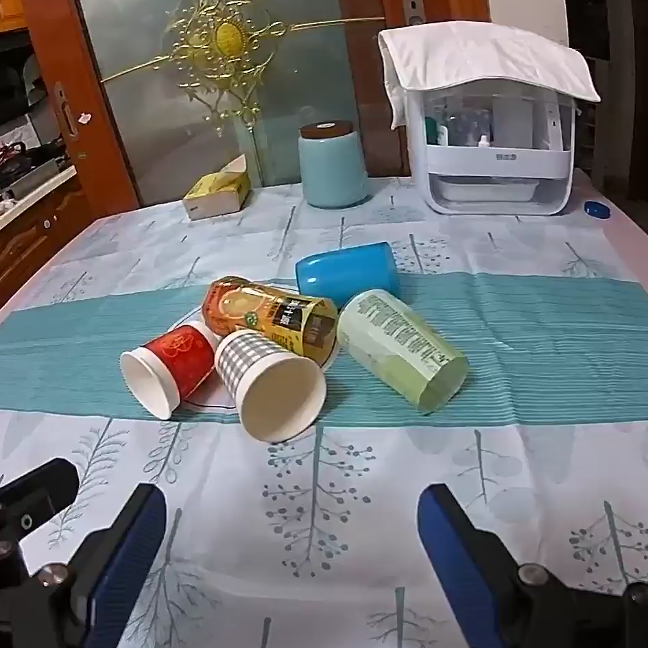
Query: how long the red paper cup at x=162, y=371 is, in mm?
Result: ~96 millimeters
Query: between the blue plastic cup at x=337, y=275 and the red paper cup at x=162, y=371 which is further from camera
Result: the blue plastic cup
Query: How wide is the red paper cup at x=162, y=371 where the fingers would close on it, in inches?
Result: ~2.3 inches
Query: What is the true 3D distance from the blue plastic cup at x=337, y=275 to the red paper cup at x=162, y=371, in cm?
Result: ~19.2 centimeters
